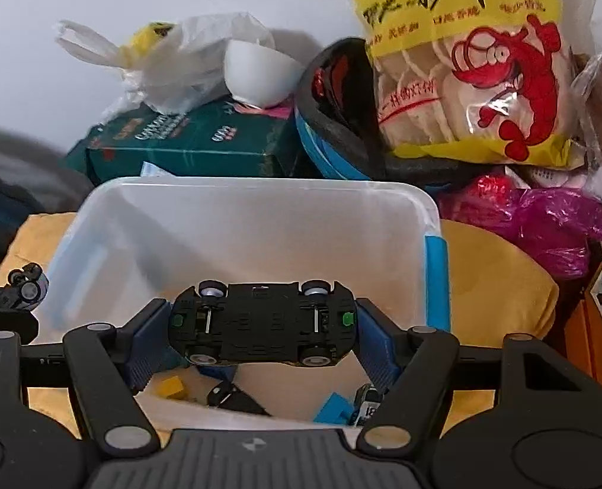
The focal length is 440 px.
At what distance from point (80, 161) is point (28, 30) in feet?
1.04

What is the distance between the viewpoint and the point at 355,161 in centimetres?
42.5

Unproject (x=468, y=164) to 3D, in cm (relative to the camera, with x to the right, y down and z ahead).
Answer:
(16.7, -7.6, 41.2)

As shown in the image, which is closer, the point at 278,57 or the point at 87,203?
the point at 87,203

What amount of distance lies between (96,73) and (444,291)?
2.234ft

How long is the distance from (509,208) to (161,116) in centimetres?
43.8

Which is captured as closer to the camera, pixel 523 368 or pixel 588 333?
pixel 523 368

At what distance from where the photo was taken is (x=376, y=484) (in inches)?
1.99

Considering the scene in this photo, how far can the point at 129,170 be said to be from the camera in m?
0.52

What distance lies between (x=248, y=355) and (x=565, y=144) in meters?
0.36

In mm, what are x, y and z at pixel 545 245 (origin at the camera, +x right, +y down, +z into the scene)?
(224, 6, 361)

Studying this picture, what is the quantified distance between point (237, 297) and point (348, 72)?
408mm

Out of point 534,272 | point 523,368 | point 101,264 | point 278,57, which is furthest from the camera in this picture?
point 278,57

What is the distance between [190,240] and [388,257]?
17.0 cm

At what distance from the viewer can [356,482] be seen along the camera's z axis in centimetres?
5.1

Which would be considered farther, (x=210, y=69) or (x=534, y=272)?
(x=210, y=69)

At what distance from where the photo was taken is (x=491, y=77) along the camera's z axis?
1.144 feet

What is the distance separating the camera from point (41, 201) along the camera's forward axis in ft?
3.21

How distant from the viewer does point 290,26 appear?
1.764 feet

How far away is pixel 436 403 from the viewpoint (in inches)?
2.74

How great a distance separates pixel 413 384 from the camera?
75 millimetres

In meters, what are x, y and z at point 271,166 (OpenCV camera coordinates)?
(-0.031, -0.083, 0.467)

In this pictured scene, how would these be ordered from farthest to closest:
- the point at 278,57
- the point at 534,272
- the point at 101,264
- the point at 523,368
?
the point at 278,57, the point at 101,264, the point at 534,272, the point at 523,368
